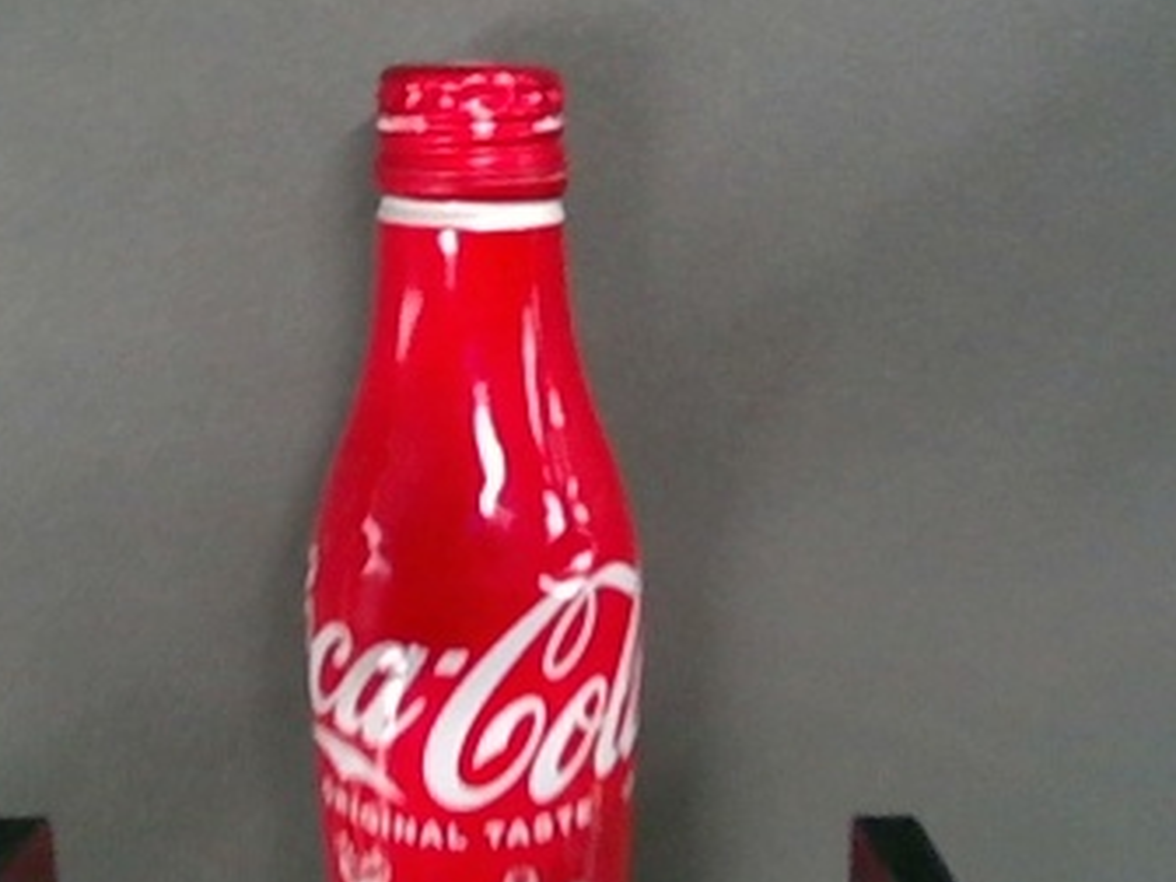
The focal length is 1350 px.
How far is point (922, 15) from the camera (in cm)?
22.4
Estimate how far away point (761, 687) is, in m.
0.249
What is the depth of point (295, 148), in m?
0.218
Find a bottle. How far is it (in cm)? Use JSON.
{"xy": [474, 579], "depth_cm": 18.6}
